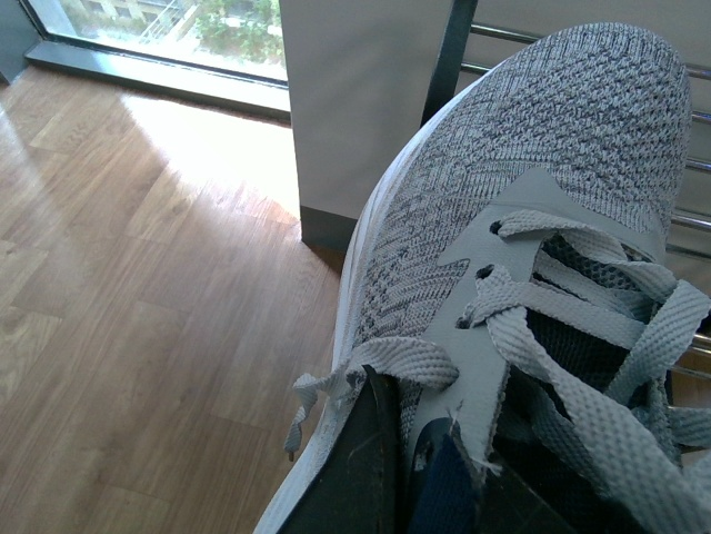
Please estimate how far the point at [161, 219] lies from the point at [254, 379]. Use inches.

15.5in

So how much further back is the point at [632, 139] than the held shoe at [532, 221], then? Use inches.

1.1in

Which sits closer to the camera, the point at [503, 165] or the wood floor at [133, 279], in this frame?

the point at [503, 165]

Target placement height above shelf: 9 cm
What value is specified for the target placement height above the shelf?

9 cm

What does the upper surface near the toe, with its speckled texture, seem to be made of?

Knitted fabric

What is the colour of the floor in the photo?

Light brown

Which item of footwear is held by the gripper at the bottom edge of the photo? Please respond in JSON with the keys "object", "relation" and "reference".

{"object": "shoe", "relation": "in", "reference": "gripper"}

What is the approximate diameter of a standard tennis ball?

A standard tennis ball is approximately 6.7 centimetres in diameter.

